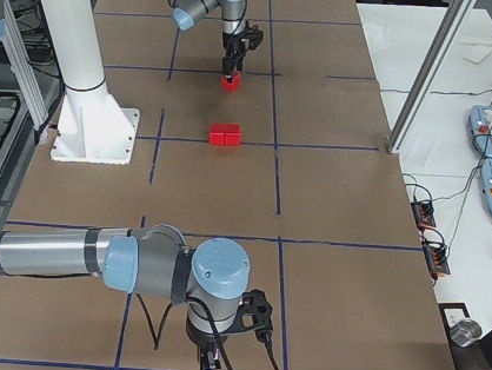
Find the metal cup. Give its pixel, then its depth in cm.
(464, 334), 108.5 cm
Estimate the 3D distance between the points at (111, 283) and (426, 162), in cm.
140.4
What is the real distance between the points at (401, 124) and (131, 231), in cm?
105.0
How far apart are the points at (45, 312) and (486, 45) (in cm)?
221.9
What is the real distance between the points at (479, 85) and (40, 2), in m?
1.756
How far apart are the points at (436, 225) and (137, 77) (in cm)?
119.8
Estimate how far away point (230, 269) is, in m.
0.548
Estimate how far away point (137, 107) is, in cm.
155.9
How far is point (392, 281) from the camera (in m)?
1.160
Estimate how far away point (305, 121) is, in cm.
153.1
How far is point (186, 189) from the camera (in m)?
1.350
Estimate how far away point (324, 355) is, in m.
1.043
